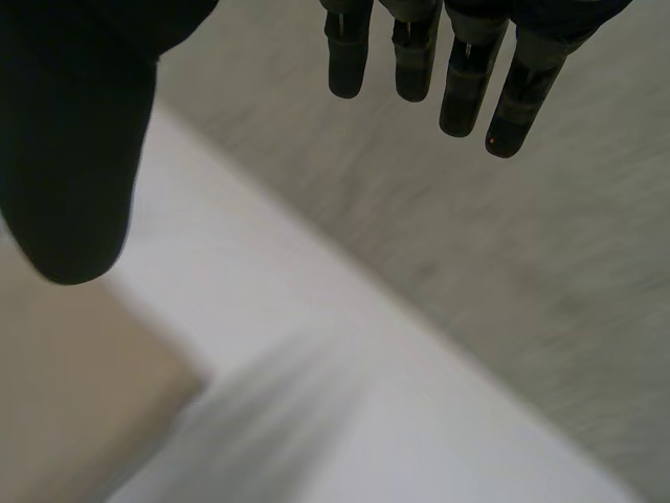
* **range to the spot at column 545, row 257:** 57 cm
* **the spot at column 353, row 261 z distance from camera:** 70 cm
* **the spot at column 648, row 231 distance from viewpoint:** 52 cm
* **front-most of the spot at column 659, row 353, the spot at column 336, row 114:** the spot at column 659, row 353
